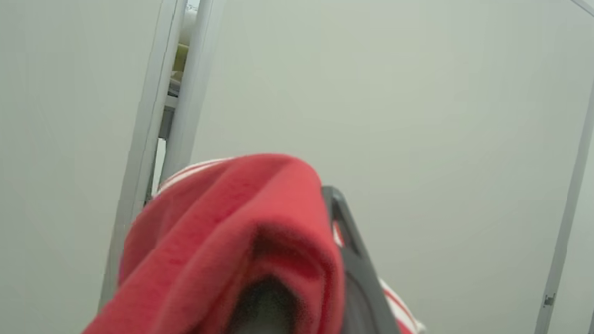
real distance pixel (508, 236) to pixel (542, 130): 10.9 in
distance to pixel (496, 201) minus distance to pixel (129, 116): 12.9 in
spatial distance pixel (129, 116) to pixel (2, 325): 12.3 in
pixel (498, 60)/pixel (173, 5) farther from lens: pixel (498, 60)
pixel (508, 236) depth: 34.8 in
